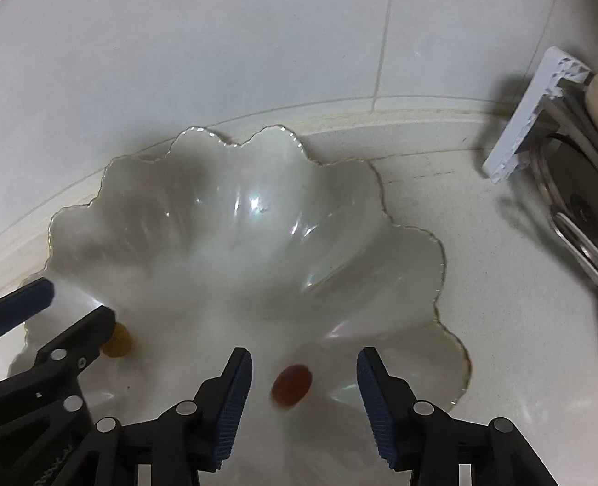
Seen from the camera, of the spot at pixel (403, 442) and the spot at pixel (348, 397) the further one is the spot at pixel (348, 397).
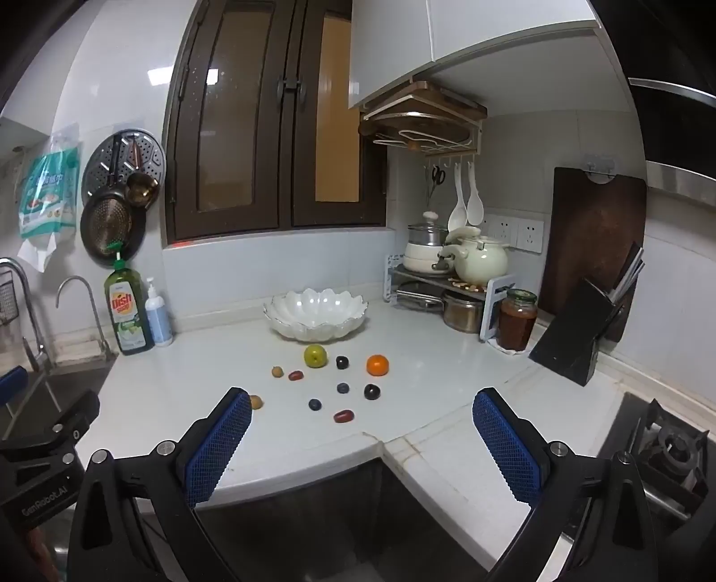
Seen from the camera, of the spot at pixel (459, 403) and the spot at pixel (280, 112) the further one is the spot at pixel (280, 112).
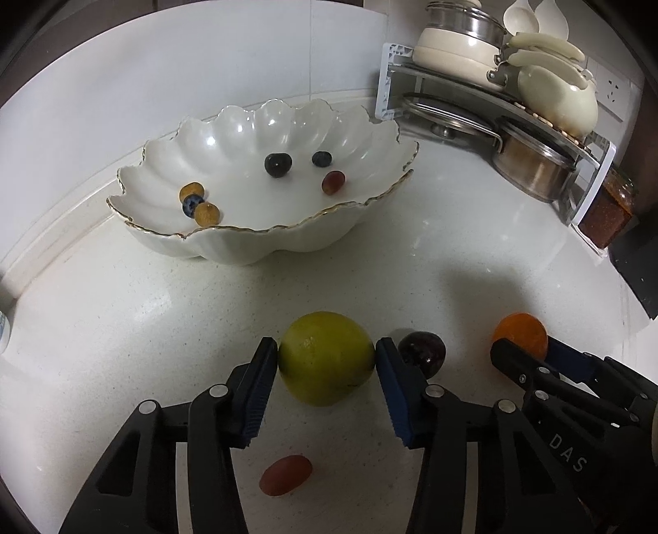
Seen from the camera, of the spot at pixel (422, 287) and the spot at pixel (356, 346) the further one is the spot at pixel (422, 287).
